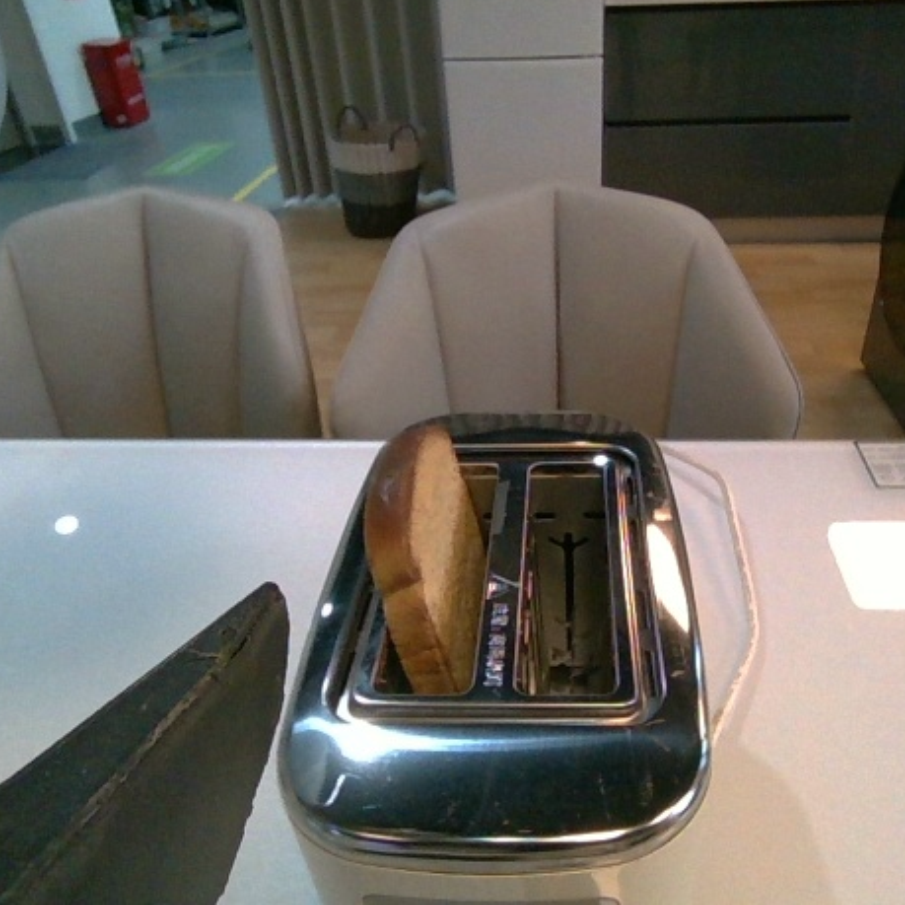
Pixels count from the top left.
In the photo, the toaster near (519, 787) is found to the left of the gripper.
Relative to my fingers, the bread near (422, 541) is on my left.
The distance from the camera to the toaster near (519, 787) is 25.0 centimeters.
The forward distance from the fingertips along the tool axis to the bread near (422, 541) is 17.4 centimeters.
